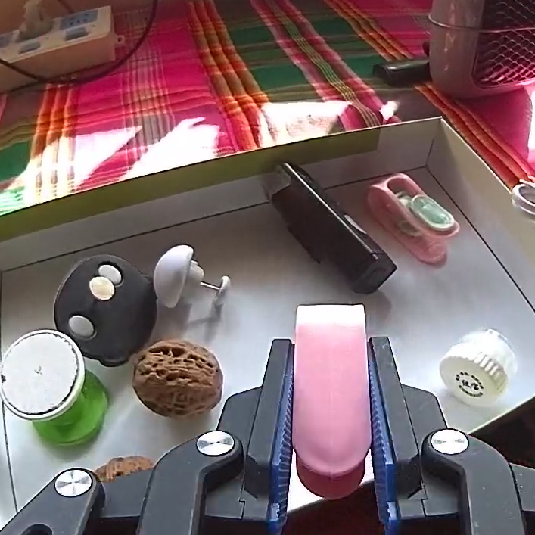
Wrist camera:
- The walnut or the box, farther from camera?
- Of the walnut and the box, the camera is farther from the box.
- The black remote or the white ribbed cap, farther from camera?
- Of the black remote and the white ribbed cap, the camera is farther from the black remote.
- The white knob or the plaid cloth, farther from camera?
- Of the white knob and the plaid cloth, the camera is farther from the plaid cloth.
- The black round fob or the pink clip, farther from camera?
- Of the black round fob and the pink clip, the camera is farther from the pink clip.
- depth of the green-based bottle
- The scene depth at the green-based bottle is 12.5 centimetres.
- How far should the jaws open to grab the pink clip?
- The real width of the pink clip is roughly 2.5 centimetres.
